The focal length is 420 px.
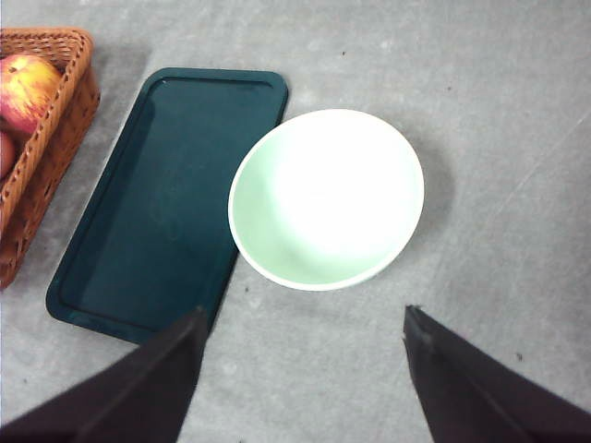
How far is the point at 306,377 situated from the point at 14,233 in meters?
0.295

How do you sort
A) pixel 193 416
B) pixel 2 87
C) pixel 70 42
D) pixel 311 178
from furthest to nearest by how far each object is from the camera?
pixel 70 42, pixel 2 87, pixel 311 178, pixel 193 416

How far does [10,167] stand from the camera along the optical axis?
1.408 feet

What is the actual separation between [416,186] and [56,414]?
0.809ft

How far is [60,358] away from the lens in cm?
34.9

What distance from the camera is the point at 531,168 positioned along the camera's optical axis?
0.309m

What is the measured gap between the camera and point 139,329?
0.332 m

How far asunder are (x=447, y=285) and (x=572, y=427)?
0.767ft

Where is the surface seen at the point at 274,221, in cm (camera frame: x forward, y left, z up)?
(34.3, 2.4, -0.1)

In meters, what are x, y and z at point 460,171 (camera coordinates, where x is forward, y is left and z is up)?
(0.323, -0.121, 0.038)

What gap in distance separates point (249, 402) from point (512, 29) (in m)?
0.369

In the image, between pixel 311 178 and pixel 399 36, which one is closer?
pixel 311 178

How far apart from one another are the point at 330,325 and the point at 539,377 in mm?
136

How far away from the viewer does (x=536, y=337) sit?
26.8 cm

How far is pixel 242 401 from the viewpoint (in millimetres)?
299

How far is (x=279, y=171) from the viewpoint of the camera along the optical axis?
0.340 m

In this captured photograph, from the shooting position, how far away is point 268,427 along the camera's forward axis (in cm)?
28.8

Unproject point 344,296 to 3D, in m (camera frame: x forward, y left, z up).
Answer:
(0.309, -0.031, -0.057)

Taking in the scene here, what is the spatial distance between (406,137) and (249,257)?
16.8cm

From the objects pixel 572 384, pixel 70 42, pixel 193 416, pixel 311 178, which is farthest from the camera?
pixel 70 42

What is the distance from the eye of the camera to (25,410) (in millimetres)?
339

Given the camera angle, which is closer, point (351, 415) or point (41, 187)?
point (351, 415)

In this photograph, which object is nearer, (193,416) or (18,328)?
(193,416)
